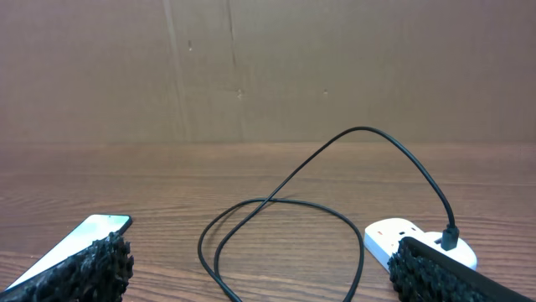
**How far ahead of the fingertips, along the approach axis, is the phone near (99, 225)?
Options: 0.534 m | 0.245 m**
0.245 m

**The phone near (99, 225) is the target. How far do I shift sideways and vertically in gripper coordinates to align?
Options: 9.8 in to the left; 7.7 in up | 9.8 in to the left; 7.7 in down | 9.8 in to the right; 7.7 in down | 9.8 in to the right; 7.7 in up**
9.8 in to the left; 7.7 in down

